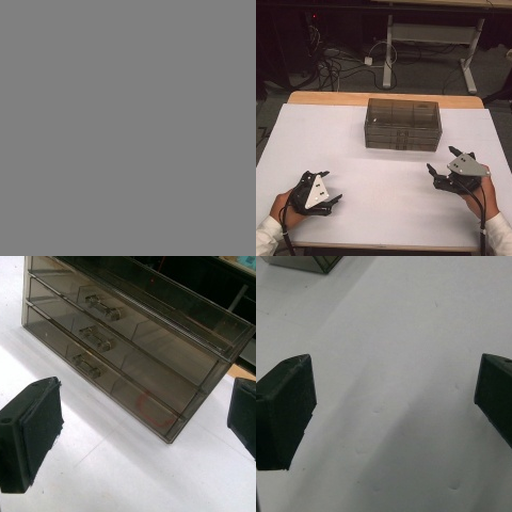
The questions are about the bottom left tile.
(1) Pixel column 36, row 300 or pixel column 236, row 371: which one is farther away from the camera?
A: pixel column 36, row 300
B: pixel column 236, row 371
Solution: B
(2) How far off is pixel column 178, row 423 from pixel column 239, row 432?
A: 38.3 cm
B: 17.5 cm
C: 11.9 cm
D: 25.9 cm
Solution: C
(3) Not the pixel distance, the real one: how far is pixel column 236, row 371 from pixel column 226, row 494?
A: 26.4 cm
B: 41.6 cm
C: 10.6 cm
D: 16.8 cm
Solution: A
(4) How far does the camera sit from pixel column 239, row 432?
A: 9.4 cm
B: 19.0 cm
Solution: A
